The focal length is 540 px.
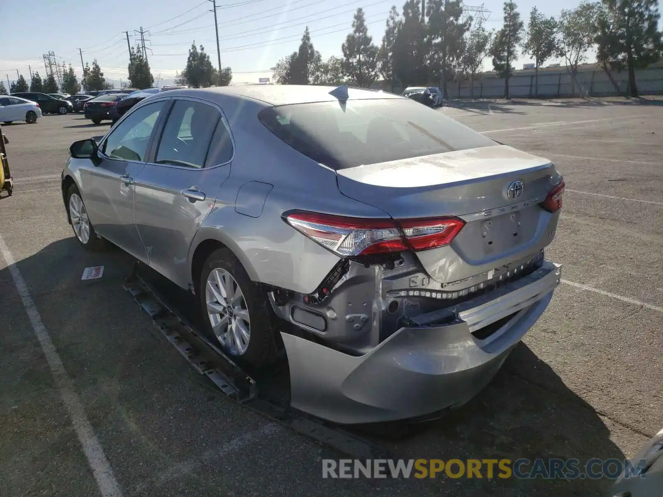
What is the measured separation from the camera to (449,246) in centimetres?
248

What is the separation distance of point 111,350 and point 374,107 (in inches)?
99.3

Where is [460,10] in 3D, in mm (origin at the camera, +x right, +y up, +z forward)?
(15643, 28801, 65000)

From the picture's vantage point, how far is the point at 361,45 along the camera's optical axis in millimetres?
78125

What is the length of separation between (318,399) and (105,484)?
1.08 meters

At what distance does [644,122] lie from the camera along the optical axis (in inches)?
864

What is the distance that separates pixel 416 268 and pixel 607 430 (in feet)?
4.80

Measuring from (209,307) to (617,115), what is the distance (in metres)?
28.4

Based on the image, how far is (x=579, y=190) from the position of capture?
8664 millimetres

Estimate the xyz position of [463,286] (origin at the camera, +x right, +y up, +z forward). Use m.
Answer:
(0.65, -0.19, 2.63)

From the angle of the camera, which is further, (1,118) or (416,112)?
(1,118)

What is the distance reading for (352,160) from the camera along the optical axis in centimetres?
283

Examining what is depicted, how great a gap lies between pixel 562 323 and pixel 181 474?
9.71 ft

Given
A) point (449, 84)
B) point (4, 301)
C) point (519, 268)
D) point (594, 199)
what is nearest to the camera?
point (519, 268)

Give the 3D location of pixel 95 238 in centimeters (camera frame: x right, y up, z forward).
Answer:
(-255, 11, 579)

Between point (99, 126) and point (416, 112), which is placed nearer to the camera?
point (416, 112)

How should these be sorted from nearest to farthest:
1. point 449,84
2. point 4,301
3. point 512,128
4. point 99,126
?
point 4,301 < point 512,128 < point 99,126 < point 449,84

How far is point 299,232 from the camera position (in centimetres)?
259

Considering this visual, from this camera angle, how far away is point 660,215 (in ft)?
22.9

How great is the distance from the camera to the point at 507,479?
256 centimetres

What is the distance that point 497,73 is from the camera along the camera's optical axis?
64.0 m

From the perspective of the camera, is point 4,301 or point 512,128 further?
point 512,128

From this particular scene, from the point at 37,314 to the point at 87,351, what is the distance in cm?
97
